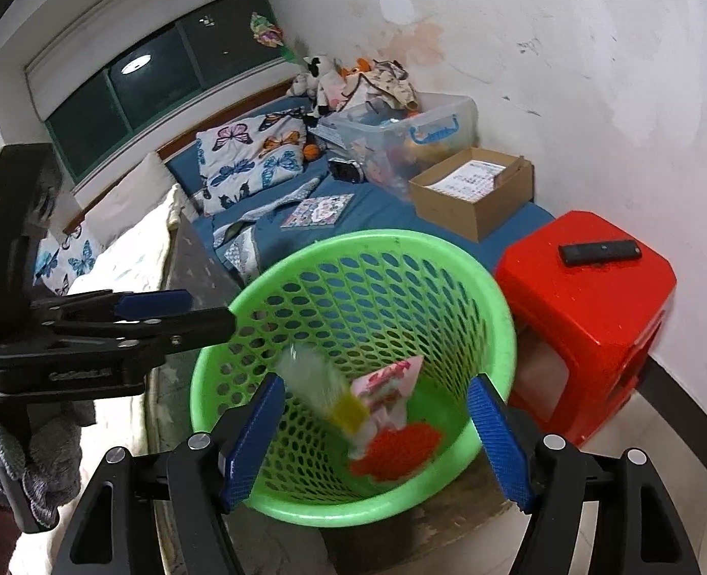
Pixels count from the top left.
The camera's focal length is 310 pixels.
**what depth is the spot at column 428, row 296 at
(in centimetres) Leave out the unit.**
32.1

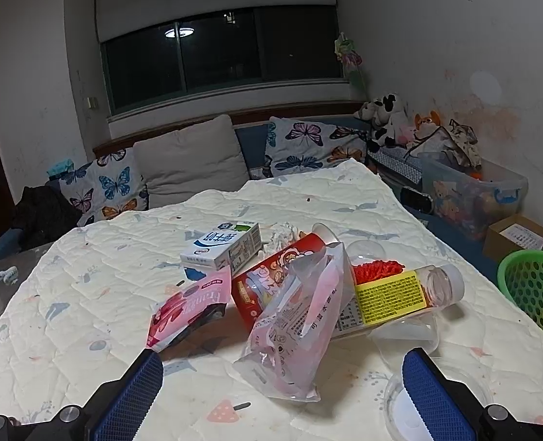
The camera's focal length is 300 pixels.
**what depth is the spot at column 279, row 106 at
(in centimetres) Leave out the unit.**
214.1

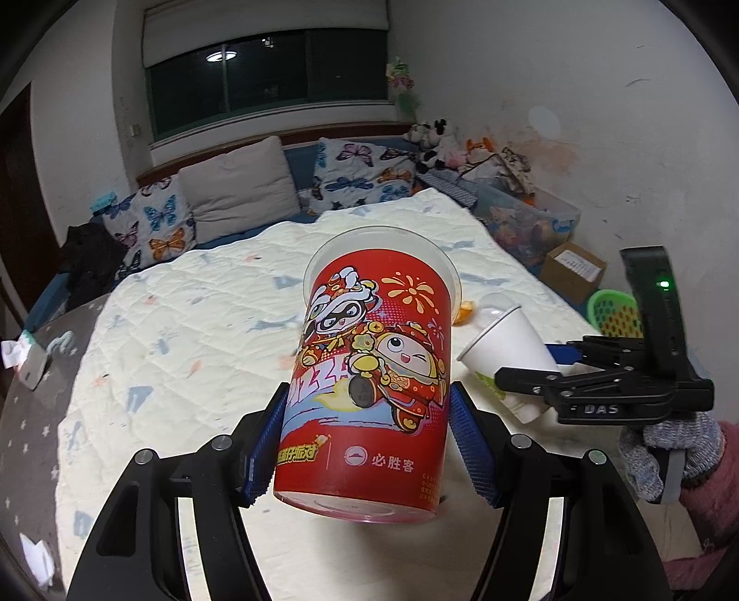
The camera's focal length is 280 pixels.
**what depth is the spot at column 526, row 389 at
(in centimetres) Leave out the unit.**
17.5

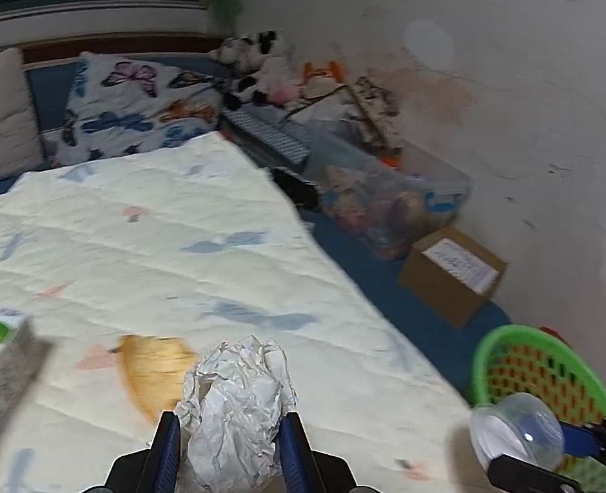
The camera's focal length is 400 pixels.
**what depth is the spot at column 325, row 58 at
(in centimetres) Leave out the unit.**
144.3

